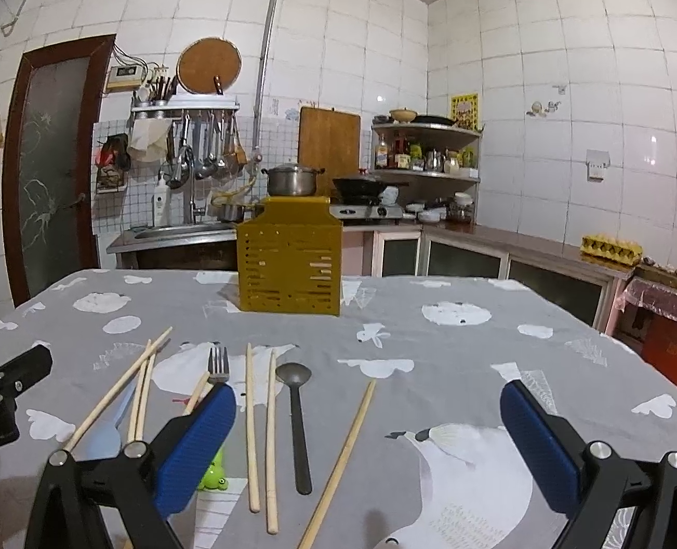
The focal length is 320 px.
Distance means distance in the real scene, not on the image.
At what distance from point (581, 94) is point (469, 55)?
92.6cm

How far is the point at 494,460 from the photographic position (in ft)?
0.61

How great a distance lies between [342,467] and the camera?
192 millimetres

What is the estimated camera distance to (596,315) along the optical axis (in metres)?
0.93

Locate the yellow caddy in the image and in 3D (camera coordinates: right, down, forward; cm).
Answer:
(290, 270), at (-6.8, -0.6, 45.4)

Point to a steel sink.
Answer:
(173, 231)

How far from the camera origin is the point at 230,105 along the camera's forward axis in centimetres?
149.5

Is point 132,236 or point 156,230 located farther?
point 156,230

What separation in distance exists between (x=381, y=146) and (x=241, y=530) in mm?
2228

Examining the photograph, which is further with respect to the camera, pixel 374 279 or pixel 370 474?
pixel 374 279

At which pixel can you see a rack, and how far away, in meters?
[186, 106], 1.359 meters

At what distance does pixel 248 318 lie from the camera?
1.428ft

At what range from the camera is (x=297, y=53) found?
1654 mm

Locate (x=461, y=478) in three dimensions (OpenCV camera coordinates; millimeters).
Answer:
(82, 140, 175)

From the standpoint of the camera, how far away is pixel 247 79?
1.56 m

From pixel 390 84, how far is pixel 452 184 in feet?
2.90

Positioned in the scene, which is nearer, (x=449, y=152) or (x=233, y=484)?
(x=233, y=484)

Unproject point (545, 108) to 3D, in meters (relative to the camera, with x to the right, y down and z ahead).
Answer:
(1.213, -1.033, 1.441)

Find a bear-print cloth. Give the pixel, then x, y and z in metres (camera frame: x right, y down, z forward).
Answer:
(469, 364), at (0.146, 0.100, 0.327)

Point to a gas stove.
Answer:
(366, 212)

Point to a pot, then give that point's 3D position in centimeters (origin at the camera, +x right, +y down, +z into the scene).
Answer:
(290, 181), at (-23.3, -44.6, 148.0)

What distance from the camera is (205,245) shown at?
1231 mm

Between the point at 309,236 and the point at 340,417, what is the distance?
0.26 meters
